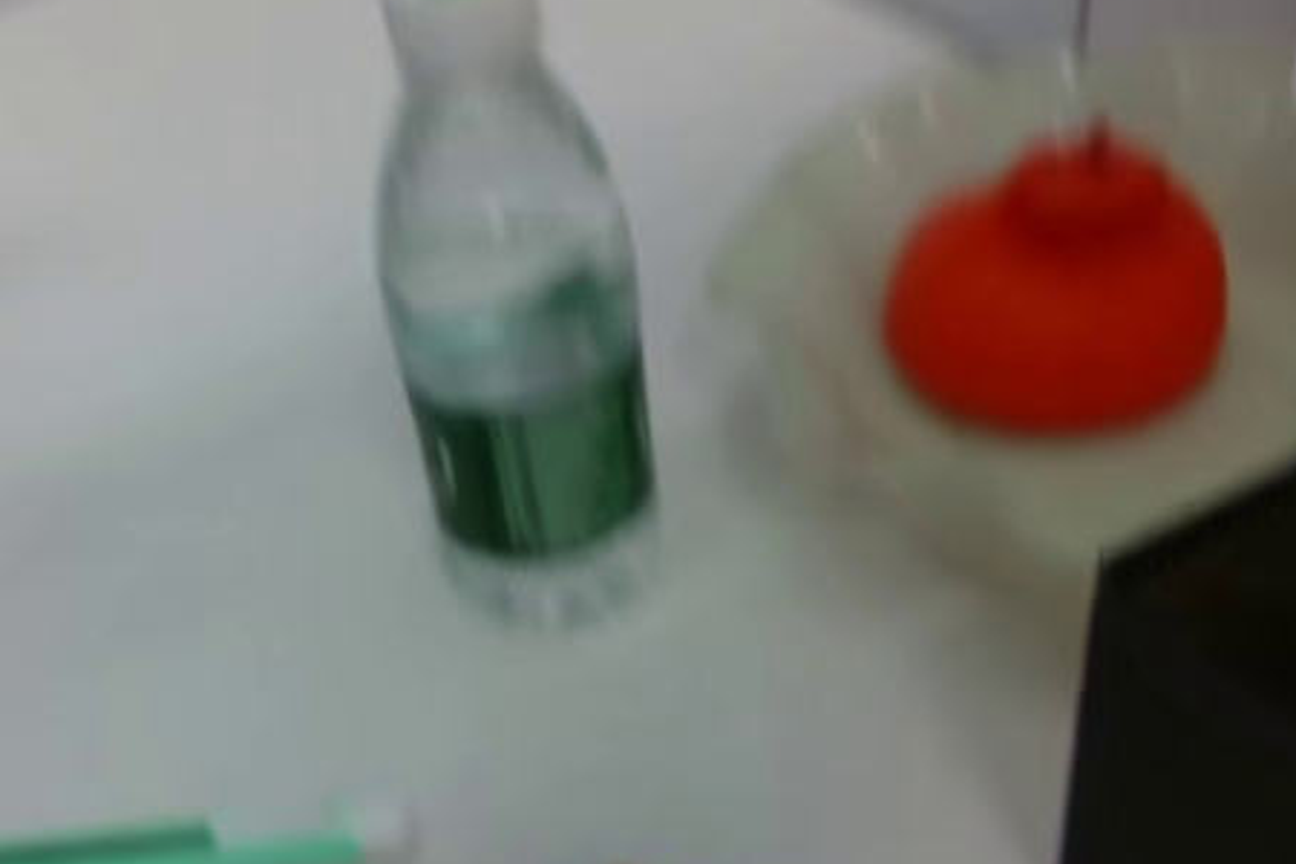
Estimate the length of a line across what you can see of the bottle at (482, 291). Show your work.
Physical size ≈ 5.8 cm
Edges: (383, 301), (635, 278)
Size in pixels = √((635 - 383)² + (301 - 278)²) = 253 px
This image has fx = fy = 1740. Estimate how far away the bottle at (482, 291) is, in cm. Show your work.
Depth = focal length × physical size / size in pixels = 1740 × 5.8 / 253 = 39.9 cm
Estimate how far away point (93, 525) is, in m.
0.528
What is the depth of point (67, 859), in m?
0.428
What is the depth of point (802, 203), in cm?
49.5
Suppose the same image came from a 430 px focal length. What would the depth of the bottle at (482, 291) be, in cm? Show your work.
Depth = focal length × physical size / size in pixels = 430 × 5.8 / 253 = 9.9 cm
